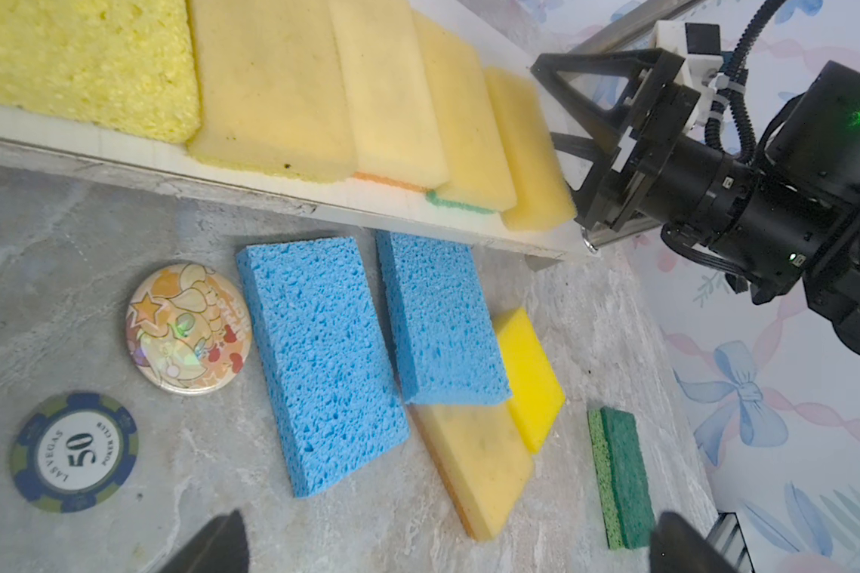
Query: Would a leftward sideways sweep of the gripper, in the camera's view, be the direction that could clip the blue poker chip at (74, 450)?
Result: yes
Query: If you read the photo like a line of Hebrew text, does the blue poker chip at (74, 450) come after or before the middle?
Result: after
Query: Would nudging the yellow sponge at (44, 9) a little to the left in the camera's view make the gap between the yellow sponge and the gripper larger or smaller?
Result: larger
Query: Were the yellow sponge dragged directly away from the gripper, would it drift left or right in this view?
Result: left
